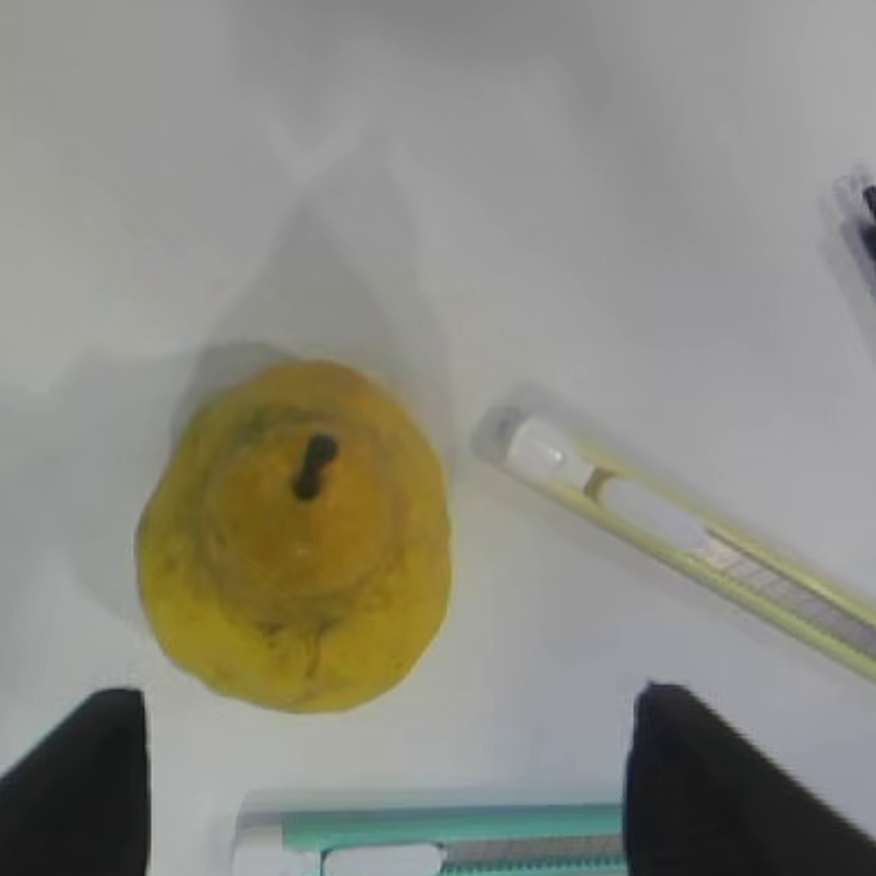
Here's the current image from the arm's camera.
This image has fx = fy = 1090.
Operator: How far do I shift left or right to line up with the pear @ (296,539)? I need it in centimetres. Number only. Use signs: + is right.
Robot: -1.5
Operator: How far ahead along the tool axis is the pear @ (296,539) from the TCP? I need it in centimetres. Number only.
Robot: 6.5
